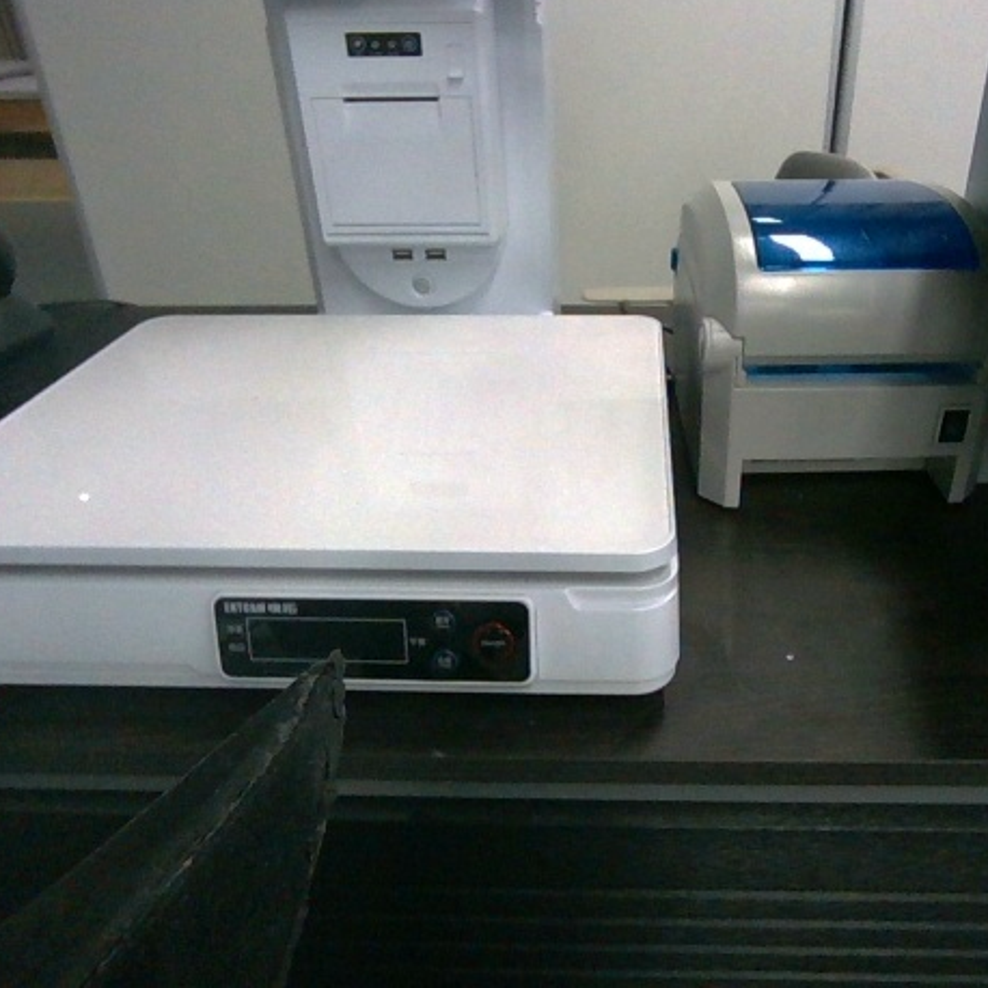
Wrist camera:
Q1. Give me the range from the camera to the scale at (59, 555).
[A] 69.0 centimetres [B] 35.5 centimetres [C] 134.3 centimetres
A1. B

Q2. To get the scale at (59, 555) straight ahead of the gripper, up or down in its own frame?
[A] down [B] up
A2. A

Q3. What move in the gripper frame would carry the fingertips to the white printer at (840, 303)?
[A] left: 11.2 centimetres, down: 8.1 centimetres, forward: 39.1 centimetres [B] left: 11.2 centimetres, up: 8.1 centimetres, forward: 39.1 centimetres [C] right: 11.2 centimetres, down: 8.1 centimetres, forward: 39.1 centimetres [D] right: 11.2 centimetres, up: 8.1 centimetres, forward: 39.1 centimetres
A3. C

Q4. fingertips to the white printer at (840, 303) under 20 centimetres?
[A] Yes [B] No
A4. B

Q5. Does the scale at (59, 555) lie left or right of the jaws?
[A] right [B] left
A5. B

